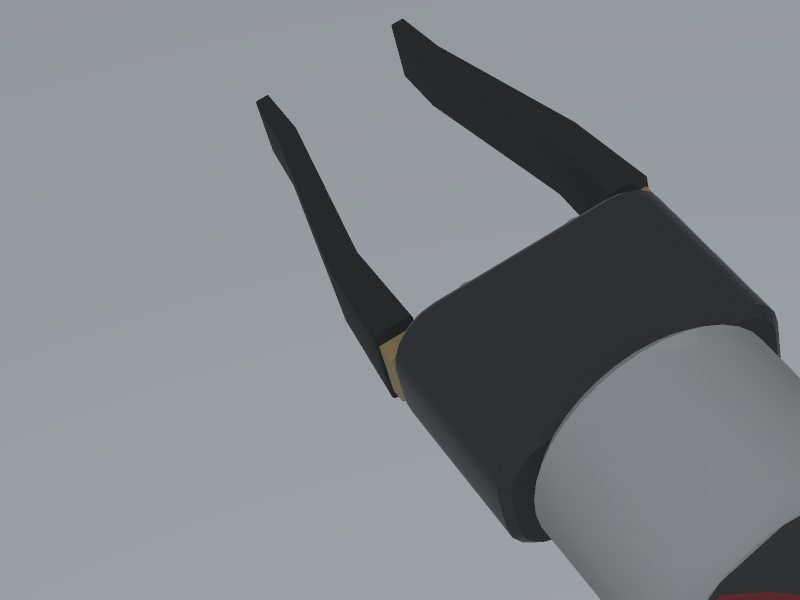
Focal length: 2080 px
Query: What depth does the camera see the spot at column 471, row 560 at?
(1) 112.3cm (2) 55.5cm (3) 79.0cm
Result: (3)
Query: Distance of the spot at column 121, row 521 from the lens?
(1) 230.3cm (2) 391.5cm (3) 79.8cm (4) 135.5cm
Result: (3)
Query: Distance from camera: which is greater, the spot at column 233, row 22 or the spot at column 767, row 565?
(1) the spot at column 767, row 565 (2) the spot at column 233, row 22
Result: (2)
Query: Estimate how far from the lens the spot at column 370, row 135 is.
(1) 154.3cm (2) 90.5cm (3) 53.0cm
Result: (2)
